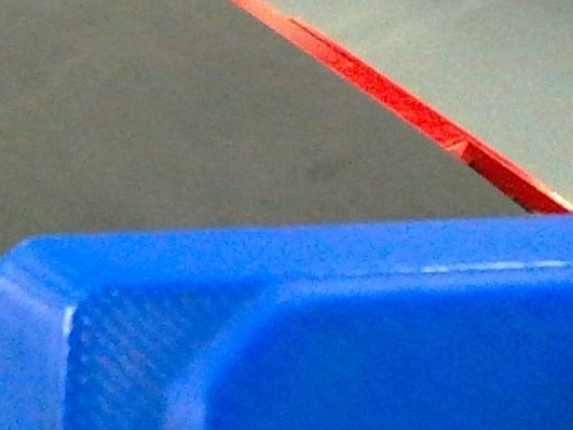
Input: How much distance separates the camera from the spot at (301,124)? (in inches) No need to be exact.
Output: 24
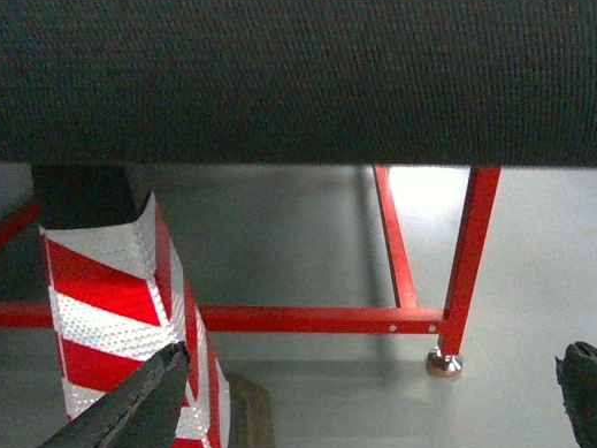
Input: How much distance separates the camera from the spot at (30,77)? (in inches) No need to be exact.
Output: 5
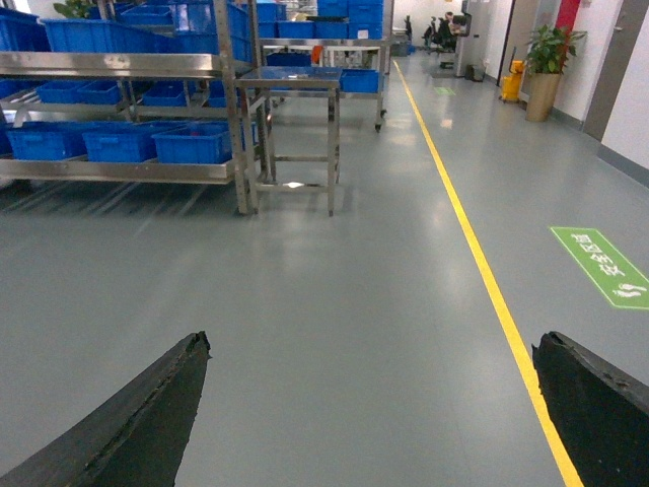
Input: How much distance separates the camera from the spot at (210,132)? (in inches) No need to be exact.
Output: 103
